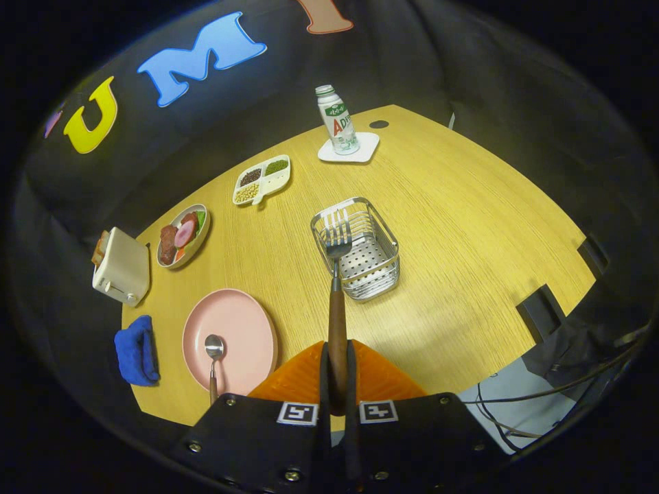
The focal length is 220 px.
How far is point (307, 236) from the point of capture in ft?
1.266

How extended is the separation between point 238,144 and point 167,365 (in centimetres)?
73.3

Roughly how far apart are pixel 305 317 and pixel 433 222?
247 mm

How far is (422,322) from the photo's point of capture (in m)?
0.237

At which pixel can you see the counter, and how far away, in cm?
(478, 226), 28.3 cm

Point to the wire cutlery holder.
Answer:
(368, 265)

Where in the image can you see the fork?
(337,287)

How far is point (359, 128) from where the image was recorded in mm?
563

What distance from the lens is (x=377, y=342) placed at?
0.242 metres

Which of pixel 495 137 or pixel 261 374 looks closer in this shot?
pixel 261 374

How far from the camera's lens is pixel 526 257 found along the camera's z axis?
22.6 cm

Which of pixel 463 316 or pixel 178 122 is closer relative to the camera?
pixel 463 316

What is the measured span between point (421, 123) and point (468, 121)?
0.208 metres

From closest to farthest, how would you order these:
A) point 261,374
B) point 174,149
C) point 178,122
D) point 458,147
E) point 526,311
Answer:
1. point 526,311
2. point 261,374
3. point 458,147
4. point 178,122
5. point 174,149

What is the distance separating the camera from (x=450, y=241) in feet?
0.944

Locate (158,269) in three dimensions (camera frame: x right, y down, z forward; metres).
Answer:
(-0.497, 0.067, 0.513)

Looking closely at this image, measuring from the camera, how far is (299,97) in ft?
1.799

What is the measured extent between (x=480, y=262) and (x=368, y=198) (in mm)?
225

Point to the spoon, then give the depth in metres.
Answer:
(213,363), 0.277 metres

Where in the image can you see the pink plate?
[238,328]

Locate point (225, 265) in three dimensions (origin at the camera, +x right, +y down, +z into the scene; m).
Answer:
(-0.211, 0.042, 0.420)

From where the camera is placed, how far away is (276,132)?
2.072 feet
